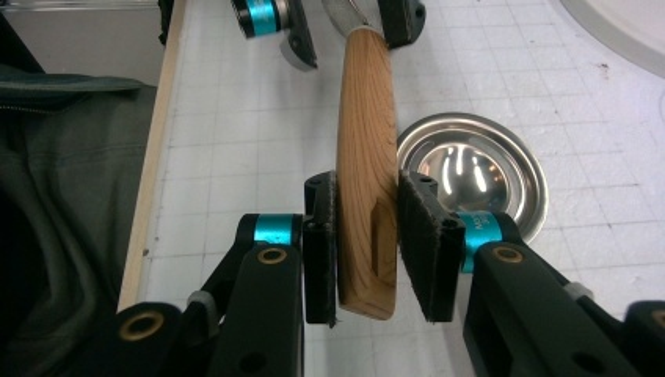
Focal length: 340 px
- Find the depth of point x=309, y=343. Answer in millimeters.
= 137
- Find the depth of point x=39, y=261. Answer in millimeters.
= 237
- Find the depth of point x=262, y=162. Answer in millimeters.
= 174
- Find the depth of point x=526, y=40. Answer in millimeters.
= 215
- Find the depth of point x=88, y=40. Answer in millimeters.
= 1083
